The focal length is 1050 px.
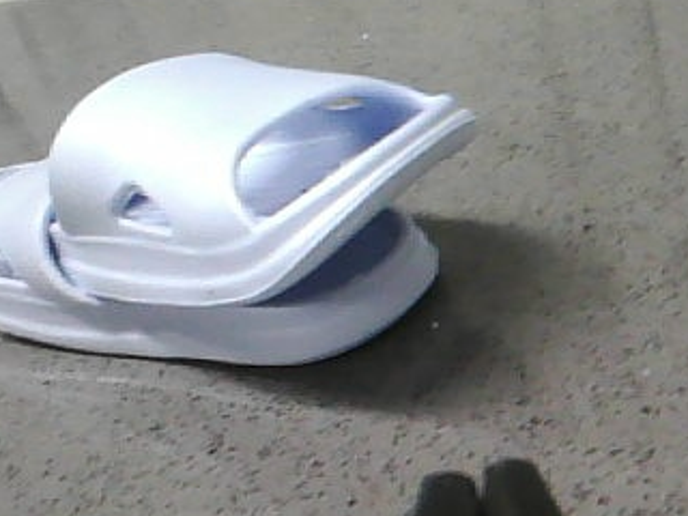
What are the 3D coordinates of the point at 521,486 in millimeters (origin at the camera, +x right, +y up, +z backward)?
(18, -23, -105)

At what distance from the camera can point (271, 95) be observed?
33.7 centimetres

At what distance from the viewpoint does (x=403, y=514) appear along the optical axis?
0.933 ft

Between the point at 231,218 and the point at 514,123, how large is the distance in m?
0.189

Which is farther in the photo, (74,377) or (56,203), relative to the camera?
(74,377)

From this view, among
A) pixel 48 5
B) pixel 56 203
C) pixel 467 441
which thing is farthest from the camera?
pixel 48 5

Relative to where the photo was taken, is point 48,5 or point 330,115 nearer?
point 330,115

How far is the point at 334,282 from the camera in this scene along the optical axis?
1.137ft

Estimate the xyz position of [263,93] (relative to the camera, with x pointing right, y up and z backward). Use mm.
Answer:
(-25, 52, -339)

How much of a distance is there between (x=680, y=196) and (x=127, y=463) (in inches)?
8.16

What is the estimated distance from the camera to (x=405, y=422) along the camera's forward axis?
1.034 feet

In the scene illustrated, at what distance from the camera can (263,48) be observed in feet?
2.140

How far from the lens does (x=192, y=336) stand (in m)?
0.373

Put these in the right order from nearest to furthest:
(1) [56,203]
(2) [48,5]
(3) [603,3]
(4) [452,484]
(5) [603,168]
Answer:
(4) [452,484]
(1) [56,203]
(5) [603,168]
(3) [603,3]
(2) [48,5]

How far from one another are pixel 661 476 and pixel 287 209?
126 mm

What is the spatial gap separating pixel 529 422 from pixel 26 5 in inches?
30.08

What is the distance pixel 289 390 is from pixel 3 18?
0.678 m

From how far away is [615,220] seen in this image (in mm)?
366

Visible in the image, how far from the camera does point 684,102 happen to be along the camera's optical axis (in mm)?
421

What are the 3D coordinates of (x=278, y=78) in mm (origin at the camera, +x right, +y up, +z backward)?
(-21, 59, -351)

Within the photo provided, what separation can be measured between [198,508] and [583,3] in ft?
1.166

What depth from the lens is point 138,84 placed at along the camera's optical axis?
344mm

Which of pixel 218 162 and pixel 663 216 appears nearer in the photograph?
pixel 218 162
